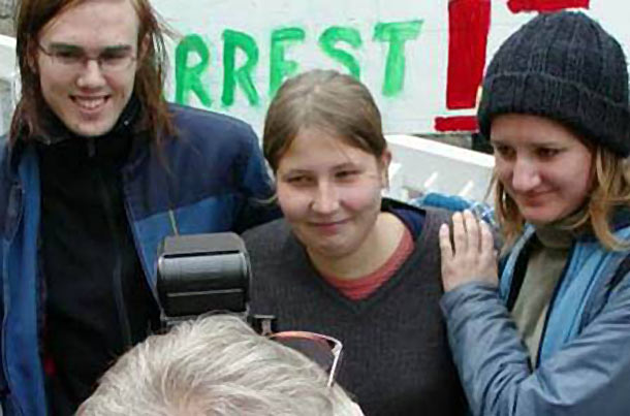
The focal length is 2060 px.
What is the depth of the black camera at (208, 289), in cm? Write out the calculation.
Edges: (160, 317), (274, 317)
Real size: about 11.9 cm
Apparent size = 274 - 160 = 114 px
Distance = focal length * real size / apparent size = 2060 * 11.9 / 114 = 215.0 cm
